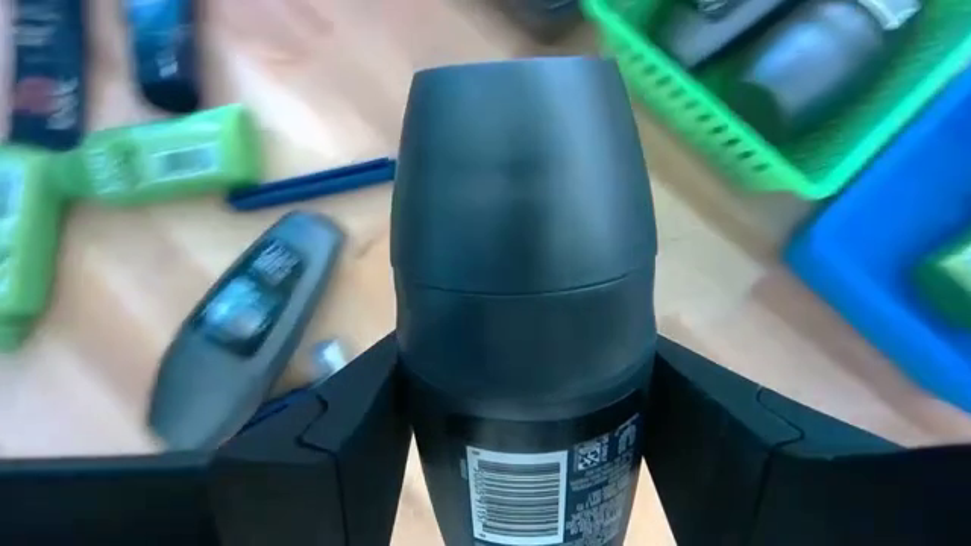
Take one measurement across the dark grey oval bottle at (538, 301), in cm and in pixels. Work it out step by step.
Physical size ~ 4.2 cm
Edge pixels: (398, 301), (653, 301)
Size in pixels = 653 - 398 = 255 px
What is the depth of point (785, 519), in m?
0.057
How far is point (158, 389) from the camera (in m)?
0.201
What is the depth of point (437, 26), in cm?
24.3
